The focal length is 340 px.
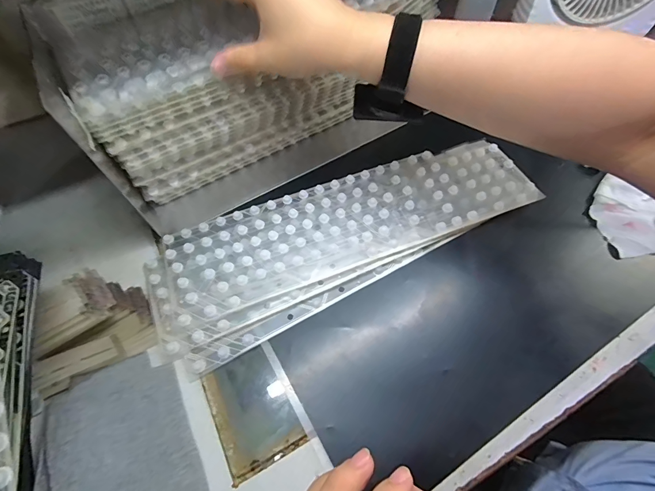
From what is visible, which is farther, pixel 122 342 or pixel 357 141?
pixel 357 141

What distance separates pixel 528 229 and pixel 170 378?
0.389 meters

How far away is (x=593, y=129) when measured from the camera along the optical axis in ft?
0.816

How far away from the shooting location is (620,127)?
0.240 metres

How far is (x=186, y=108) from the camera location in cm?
33.1

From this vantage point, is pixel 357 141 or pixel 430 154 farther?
pixel 357 141

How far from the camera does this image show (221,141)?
38.2 centimetres

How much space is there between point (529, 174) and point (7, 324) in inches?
19.43

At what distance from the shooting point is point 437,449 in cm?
26.1

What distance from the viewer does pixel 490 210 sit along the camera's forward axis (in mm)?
366

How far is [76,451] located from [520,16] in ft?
2.550

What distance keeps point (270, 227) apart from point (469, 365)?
0.231 metres

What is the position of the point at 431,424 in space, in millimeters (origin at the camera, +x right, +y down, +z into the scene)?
(83, 144, 270)

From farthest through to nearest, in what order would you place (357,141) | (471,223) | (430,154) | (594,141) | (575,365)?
(357,141) > (430,154) > (471,223) > (575,365) > (594,141)

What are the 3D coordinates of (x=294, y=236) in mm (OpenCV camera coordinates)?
(-35, -10, 355)

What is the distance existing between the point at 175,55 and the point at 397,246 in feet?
0.921

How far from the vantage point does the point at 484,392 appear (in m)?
0.278

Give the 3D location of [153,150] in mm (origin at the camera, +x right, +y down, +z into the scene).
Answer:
(-174, -96, 338)

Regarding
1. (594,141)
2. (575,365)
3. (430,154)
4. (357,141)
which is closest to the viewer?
(594,141)

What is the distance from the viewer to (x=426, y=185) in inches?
15.17

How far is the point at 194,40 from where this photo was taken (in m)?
0.330

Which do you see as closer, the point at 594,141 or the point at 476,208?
the point at 594,141

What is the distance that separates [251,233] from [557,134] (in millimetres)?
288
